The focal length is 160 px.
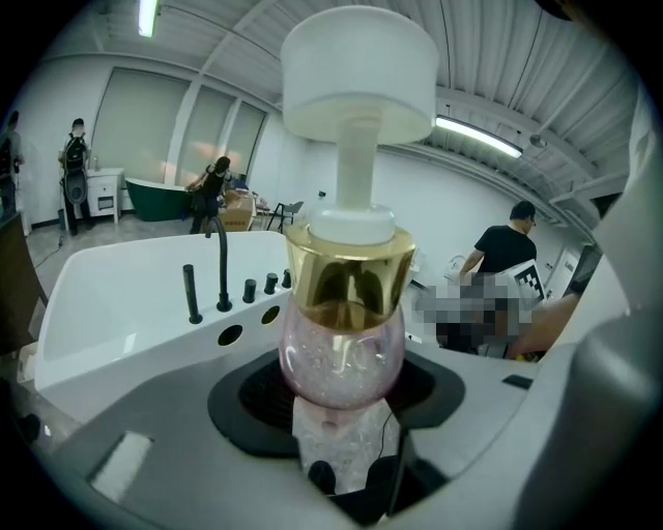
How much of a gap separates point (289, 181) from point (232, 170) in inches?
63.77

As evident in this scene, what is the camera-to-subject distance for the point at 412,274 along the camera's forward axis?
8.831ft

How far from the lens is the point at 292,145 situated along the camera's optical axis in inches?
141.32

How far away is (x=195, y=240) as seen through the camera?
76.4cm

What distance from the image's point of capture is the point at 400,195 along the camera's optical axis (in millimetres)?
3017

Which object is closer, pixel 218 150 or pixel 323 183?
pixel 218 150

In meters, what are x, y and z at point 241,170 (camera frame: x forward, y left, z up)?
(3.119, 2.187, 2.236)

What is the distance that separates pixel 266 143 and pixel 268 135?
0.691 feet

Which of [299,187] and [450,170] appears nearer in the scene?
[450,170]

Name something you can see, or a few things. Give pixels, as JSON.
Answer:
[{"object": "pink glittery bottle", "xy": [342, 362]}]

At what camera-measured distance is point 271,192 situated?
3.90 m

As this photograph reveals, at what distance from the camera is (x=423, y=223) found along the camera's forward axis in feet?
9.41

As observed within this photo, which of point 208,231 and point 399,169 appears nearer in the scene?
point 208,231

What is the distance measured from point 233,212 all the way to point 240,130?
228.3 cm

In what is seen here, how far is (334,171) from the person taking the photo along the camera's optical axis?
145.97 inches

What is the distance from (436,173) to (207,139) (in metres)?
4.66

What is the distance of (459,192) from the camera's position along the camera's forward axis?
7.904 ft

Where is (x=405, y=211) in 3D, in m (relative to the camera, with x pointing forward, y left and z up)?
(3.015, -1.503, 1.082)
